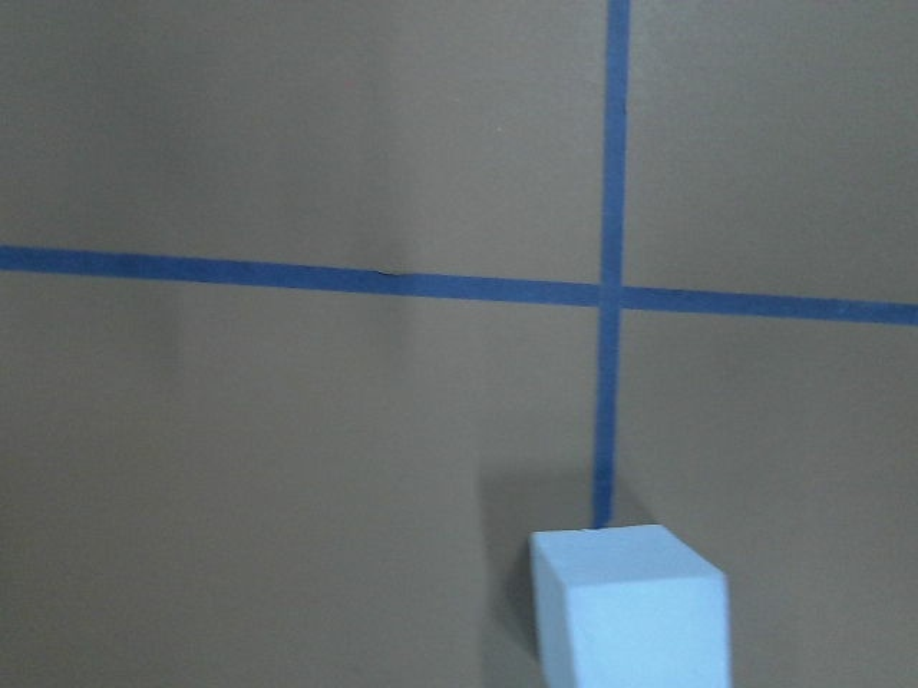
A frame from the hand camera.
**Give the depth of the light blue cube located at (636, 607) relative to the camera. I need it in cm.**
23.7 cm.

